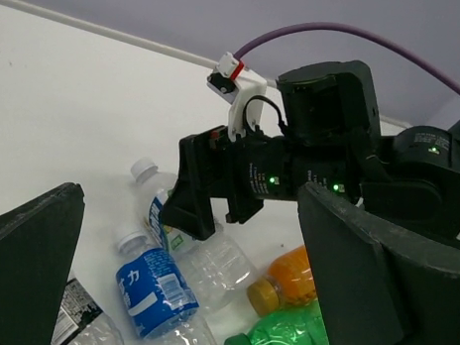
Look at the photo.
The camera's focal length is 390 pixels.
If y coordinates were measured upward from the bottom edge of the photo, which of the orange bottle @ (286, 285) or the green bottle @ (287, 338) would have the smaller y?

the green bottle

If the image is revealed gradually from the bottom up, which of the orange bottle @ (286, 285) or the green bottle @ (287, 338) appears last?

the orange bottle

